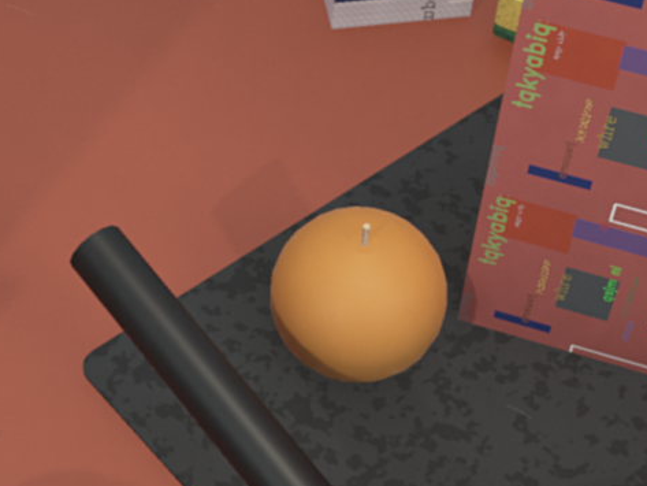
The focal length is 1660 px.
Between the surface at (77, 282) and the surface at (378, 219), what's the distance (millimetres)?
131 millimetres

Find the distance between the surface at (502, 26) and the camera. Measure in millimetres.
754 millimetres

Find the distance between the surface at (550, 29) and the camera. Measure in millimetres.
532 millimetres

Please give distance of the surface at (298, 203) from the surface at (502, 26). Measure in millimetres.
135 millimetres

